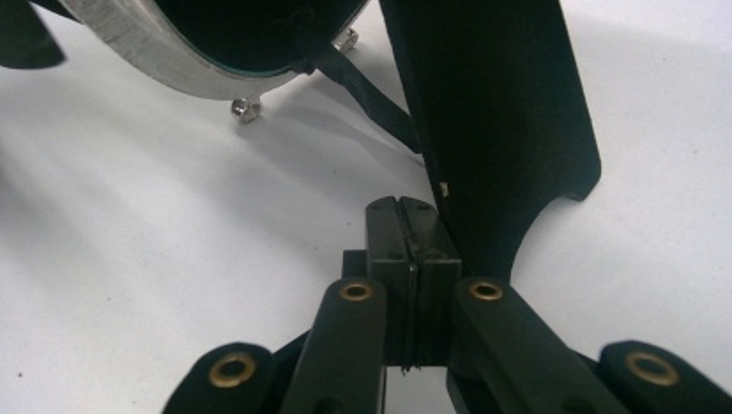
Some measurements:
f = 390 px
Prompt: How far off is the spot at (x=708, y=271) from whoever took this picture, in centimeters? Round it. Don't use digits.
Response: eleven centimetres

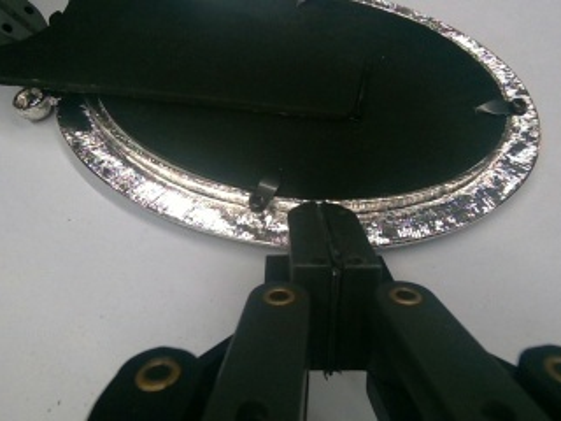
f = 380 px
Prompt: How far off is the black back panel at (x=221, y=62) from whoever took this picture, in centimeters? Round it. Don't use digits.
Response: fourteen centimetres

